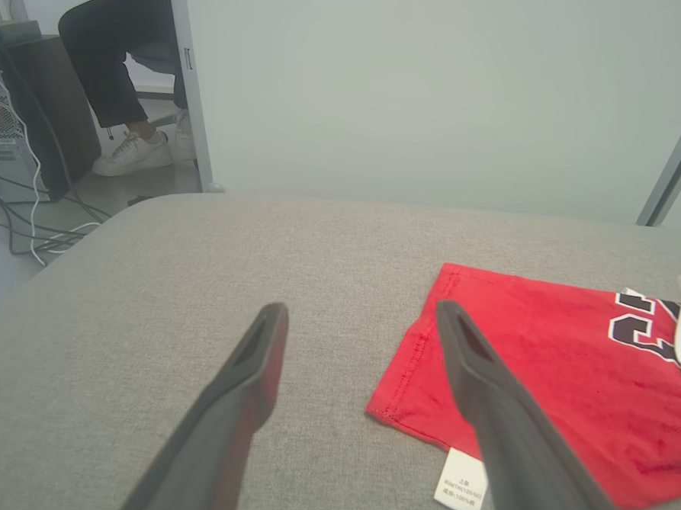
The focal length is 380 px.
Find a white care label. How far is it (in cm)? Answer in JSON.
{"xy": [463, 484], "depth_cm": 21.1}
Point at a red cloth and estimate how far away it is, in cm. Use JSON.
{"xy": [666, 434], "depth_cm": 21.8}
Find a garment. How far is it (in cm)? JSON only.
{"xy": [120, 21], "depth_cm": 123.3}
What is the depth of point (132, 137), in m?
1.465
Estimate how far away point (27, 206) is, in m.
1.165
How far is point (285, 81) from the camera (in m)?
0.708
